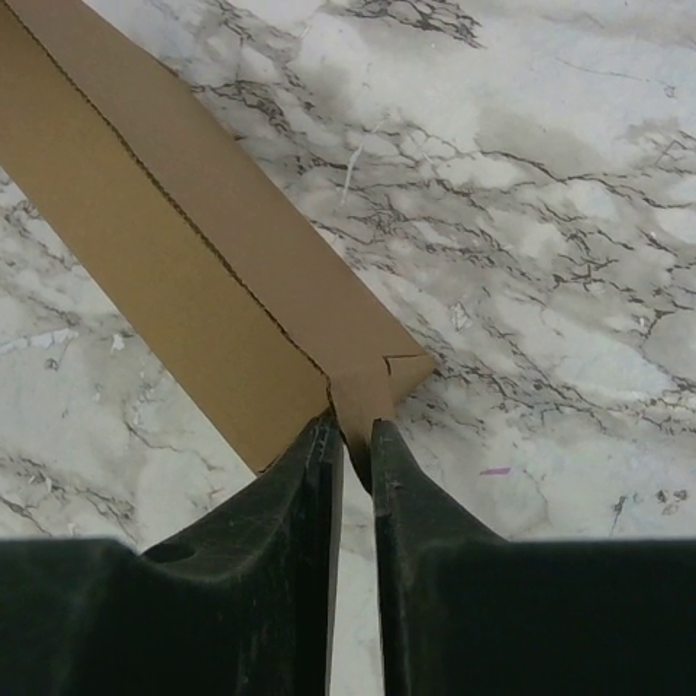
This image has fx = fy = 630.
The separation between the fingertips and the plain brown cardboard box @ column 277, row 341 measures 4.1 cm.
